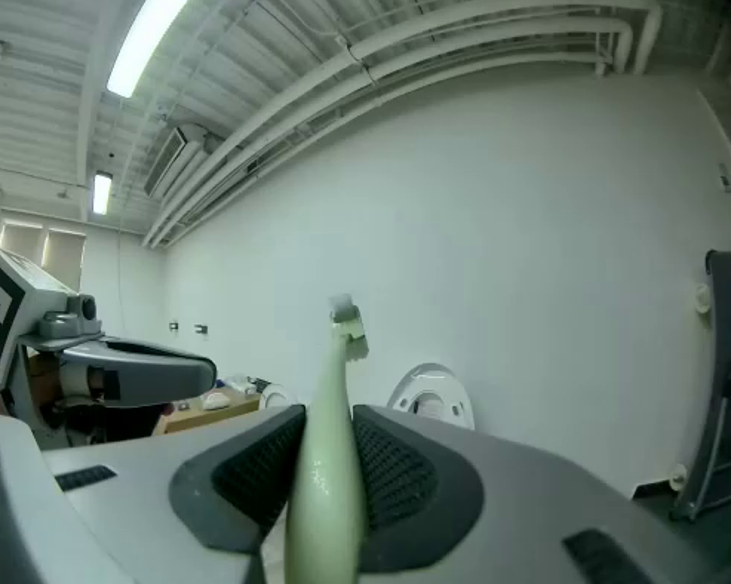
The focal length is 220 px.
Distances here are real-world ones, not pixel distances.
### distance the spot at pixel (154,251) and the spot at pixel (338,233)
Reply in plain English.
Looks like 452 cm.

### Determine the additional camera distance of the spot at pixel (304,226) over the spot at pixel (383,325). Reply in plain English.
Something like 38 cm.

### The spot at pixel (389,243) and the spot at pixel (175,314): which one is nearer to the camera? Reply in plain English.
The nearer one is the spot at pixel (389,243).

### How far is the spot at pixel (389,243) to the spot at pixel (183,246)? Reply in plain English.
365 cm

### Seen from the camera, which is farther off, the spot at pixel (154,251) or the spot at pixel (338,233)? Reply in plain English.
The spot at pixel (154,251) is farther.

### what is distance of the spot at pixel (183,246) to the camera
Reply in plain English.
Looks like 298 cm.

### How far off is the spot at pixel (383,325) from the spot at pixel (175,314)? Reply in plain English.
Straight line: 359 cm.

